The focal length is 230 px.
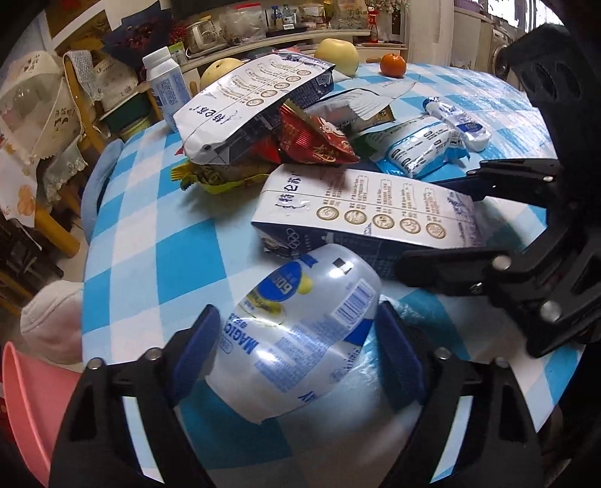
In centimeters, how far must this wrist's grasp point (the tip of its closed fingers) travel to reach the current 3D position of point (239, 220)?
7.6

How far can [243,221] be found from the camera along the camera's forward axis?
163 mm

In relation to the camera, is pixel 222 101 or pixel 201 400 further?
pixel 222 101

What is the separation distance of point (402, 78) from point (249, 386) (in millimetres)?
491

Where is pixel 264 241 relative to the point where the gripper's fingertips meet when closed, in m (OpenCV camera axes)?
(-0.019, -0.037, 0.001)

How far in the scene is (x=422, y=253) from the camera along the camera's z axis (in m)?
0.085

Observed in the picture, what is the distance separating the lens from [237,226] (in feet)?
0.530

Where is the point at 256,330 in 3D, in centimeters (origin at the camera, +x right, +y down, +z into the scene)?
(-1.8, 3.7, 9.4)

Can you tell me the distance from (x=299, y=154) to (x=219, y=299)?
0.099m

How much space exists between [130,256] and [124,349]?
0.081 metres

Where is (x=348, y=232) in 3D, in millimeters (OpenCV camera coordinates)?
(24, -6, 107)

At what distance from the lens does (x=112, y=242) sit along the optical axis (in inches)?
6.88

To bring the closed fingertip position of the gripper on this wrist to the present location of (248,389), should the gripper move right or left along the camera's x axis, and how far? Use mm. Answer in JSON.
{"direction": "left", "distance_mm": 21}

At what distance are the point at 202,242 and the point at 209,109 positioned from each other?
0.093m

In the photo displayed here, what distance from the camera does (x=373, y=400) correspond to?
3.63 inches

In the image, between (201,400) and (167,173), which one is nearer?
(201,400)

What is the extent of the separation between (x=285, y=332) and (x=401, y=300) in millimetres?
70

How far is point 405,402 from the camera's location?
0.288ft

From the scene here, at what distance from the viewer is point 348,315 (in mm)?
95

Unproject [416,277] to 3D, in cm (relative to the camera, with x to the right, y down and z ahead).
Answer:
(5.2, 1.4, 9.0)

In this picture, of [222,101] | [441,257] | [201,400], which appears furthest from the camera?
[222,101]

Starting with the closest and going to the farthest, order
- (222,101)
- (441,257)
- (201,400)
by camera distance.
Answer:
(441,257) < (201,400) < (222,101)

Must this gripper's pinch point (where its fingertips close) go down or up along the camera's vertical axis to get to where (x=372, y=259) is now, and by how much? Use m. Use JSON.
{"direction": "up", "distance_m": 0.027}

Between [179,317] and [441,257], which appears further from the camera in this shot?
[179,317]

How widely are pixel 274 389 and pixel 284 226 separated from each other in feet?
0.253

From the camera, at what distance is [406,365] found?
0.073 m

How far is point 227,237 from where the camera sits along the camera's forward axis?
15.8cm
